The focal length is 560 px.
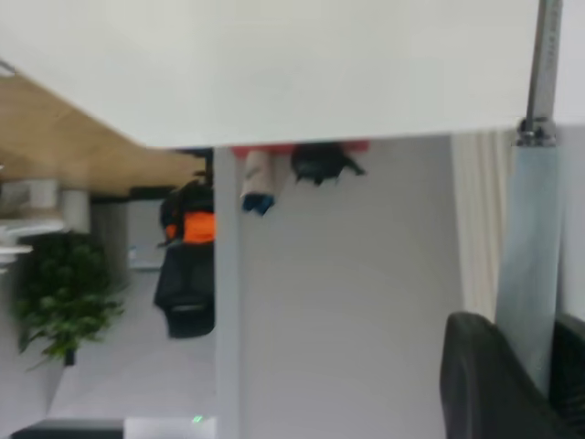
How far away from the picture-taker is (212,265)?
3.367 metres

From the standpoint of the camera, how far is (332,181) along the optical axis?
1.472 meters

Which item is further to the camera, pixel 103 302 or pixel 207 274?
pixel 103 302

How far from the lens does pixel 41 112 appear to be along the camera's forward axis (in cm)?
271.3

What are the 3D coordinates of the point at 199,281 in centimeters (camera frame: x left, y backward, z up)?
(59.3, -335.8, -33.1)

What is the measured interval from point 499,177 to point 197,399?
4193 millimetres

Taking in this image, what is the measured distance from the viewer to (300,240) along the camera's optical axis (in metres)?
1.470

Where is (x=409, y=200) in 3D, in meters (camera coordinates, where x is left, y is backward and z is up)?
(-0.284, -1.441, 0.066)

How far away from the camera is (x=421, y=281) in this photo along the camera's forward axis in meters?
1.419

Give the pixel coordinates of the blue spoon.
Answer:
(536, 274)

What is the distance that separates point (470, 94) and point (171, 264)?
308.3cm

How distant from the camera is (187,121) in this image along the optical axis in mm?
534

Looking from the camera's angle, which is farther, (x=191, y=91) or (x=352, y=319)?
(x=352, y=319)

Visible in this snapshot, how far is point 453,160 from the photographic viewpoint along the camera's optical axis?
4.540 ft

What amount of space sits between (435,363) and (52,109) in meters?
2.150

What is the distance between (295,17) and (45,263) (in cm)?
483.1

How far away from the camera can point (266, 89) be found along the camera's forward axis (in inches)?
17.86

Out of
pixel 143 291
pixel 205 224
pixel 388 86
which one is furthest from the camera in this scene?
pixel 143 291
